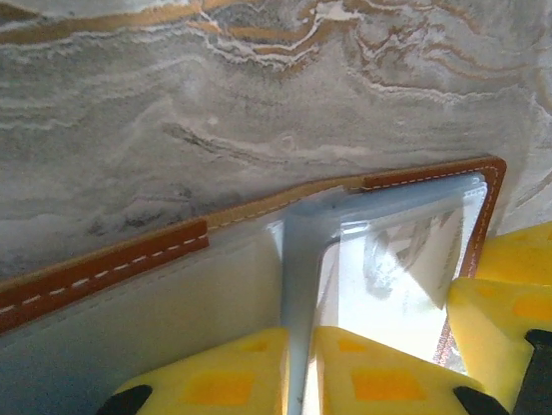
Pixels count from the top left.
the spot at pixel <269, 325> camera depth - 3.6 inches
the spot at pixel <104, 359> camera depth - 2.8 inches
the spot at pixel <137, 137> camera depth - 2.7 inches
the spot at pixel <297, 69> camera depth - 3.0 inches
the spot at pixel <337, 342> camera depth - 3.1 inches
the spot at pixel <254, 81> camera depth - 2.9 inches
